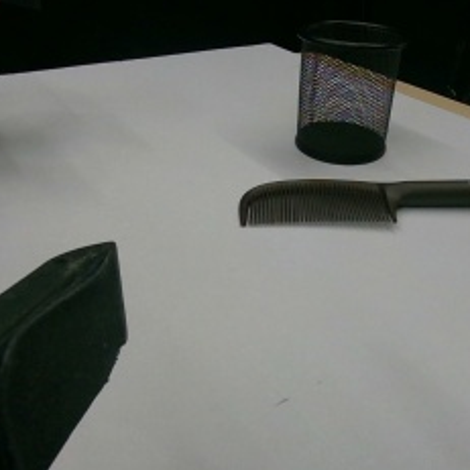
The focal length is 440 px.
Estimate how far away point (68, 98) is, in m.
0.471
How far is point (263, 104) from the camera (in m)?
0.486
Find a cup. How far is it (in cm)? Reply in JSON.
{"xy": [350, 49], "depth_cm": 32.0}
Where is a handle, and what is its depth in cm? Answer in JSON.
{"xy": [466, 192], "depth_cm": 31.8}
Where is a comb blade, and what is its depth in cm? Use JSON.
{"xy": [296, 200], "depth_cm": 31.3}
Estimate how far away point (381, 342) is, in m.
0.219
